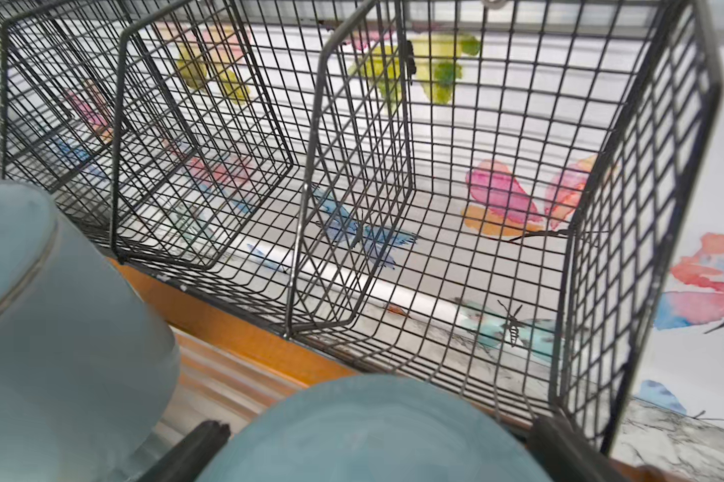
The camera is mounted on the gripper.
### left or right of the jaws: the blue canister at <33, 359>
Left, no doubt.

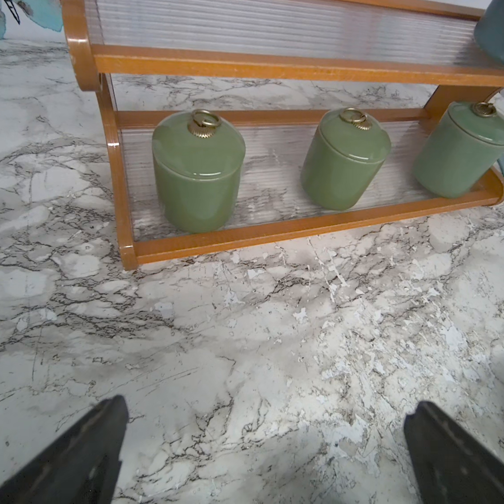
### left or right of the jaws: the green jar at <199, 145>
Left, no doubt.

